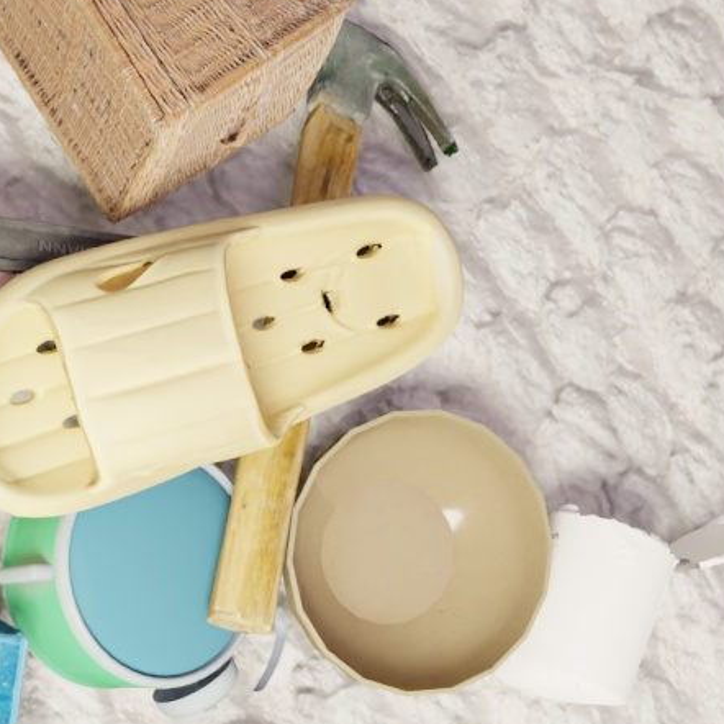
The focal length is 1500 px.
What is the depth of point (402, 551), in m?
0.791
